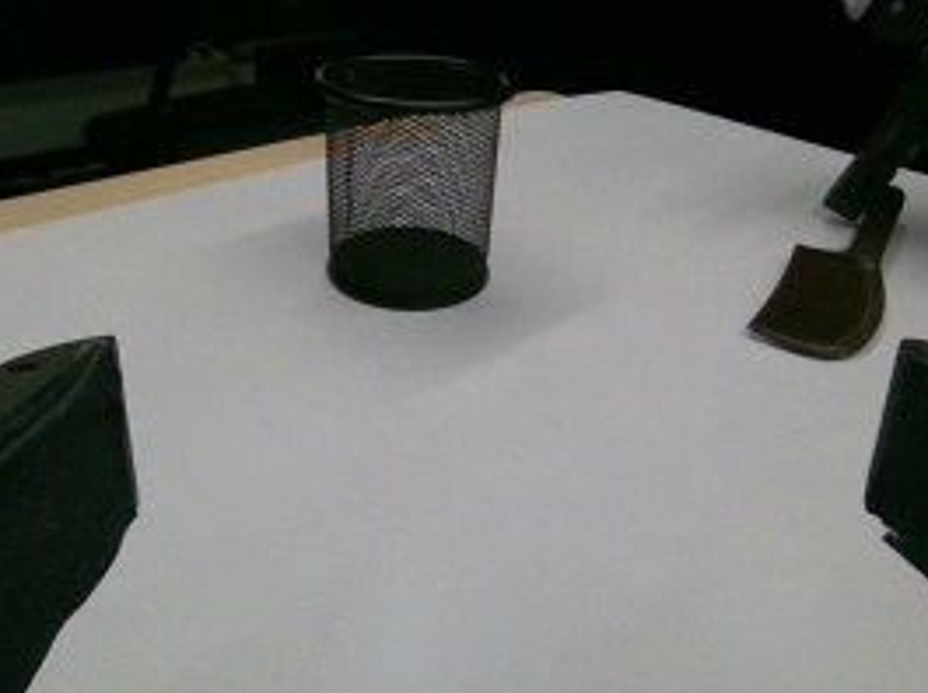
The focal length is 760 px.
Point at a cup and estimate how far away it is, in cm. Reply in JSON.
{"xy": [411, 106], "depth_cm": 30.6}
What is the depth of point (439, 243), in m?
0.35
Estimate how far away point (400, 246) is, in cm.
34.7
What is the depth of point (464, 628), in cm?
21.8
